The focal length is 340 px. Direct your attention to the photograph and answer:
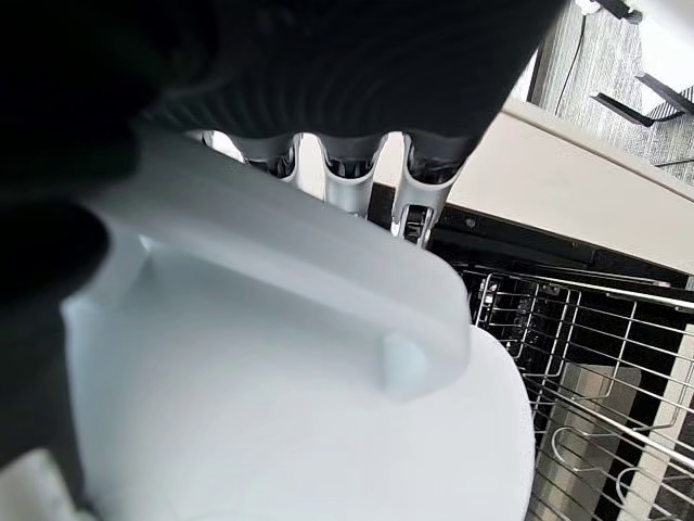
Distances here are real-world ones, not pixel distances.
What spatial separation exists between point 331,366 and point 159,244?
0.156ft

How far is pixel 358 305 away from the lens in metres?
0.062

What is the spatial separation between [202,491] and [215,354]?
37 millimetres

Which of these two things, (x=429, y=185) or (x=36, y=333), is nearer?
(x=36, y=333)

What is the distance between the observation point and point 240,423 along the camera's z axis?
0.086m

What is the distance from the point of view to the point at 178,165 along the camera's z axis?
2.04 inches

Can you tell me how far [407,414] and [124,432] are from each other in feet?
0.235

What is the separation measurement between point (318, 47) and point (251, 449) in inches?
3.47

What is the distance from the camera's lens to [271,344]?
0.080m

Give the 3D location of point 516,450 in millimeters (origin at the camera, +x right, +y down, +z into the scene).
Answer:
(54, 50, 99)

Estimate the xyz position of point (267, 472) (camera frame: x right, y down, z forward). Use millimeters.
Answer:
(-17, 51, 90)

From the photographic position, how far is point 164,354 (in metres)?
0.079

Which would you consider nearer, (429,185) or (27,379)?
(27,379)

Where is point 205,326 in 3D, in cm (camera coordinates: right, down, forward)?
(-2.8, 1.1, 7.7)

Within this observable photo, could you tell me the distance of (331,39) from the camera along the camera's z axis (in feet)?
0.150

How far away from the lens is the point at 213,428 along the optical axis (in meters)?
0.086

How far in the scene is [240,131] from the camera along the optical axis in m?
0.065

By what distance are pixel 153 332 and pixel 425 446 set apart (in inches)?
3.03

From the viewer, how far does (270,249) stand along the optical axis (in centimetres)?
5.5
